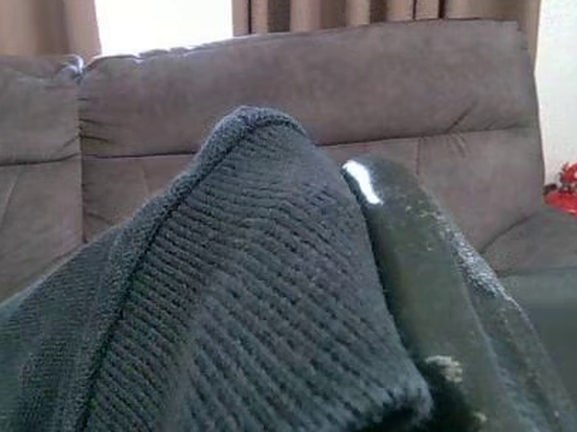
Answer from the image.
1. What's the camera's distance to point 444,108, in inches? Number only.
41.1
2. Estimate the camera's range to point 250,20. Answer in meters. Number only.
1.174
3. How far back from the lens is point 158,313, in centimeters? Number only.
7.3
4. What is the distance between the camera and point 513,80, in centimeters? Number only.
106.0
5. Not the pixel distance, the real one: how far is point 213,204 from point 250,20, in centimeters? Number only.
117.5
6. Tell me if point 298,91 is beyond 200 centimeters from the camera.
No
